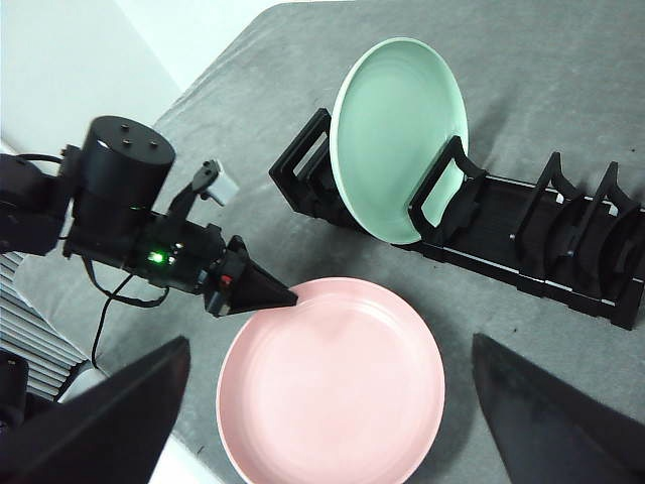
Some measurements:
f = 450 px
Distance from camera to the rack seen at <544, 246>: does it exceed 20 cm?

yes

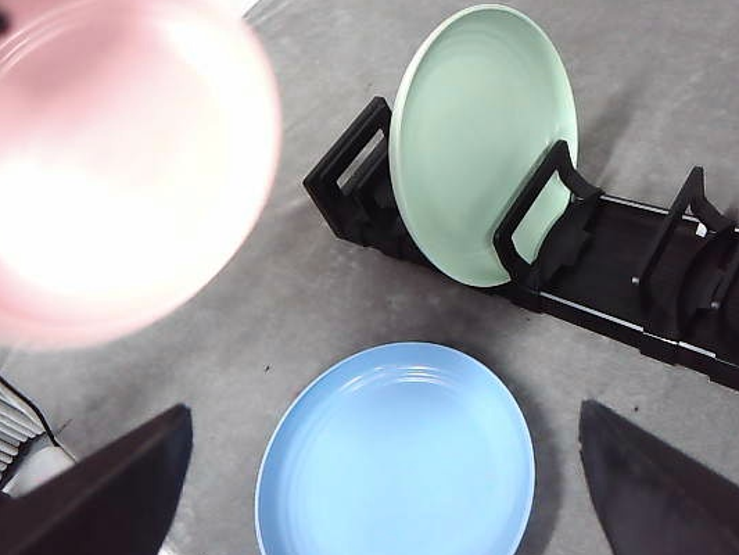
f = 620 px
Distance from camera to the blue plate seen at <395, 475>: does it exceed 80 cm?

no

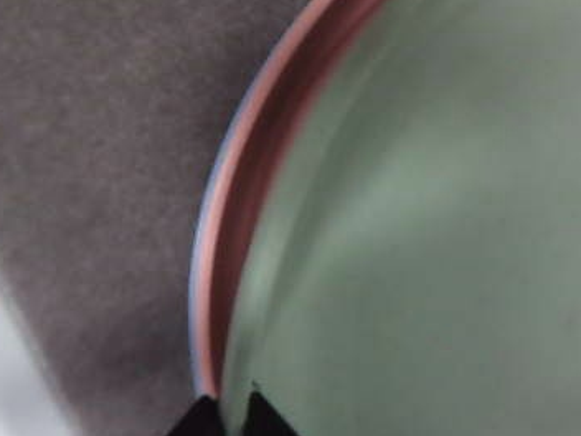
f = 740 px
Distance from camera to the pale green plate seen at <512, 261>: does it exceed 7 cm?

yes

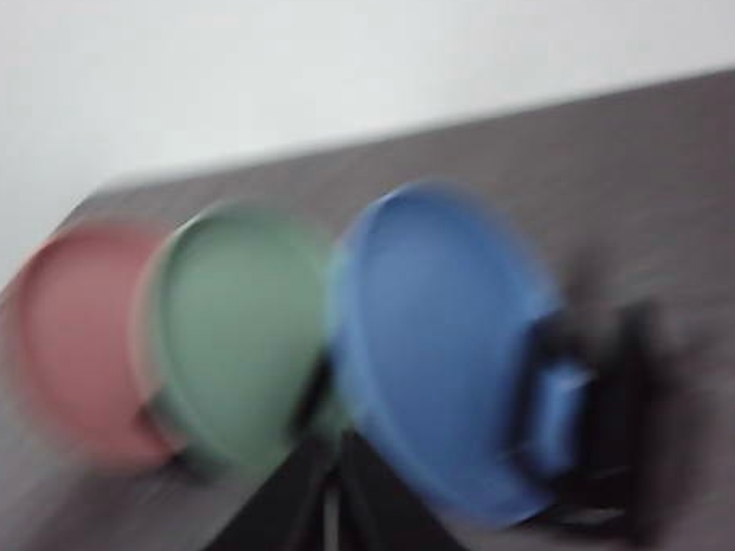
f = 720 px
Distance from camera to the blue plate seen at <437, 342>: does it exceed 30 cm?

yes

